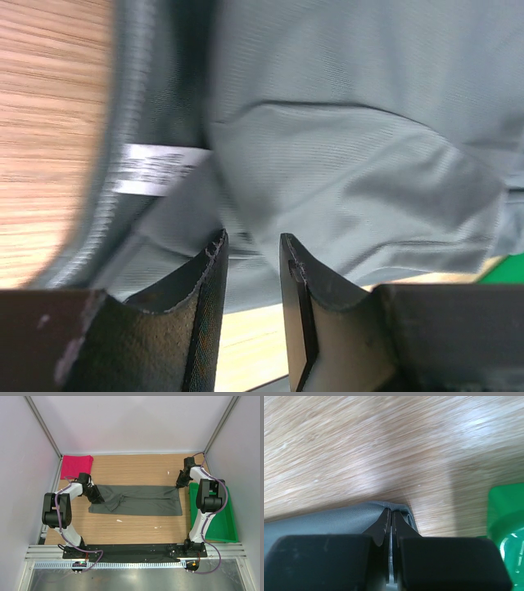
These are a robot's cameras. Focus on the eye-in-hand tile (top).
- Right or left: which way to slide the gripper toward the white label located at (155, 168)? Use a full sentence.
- Aligning the TCP with the white label located at (155, 168) requires a shift to the left.
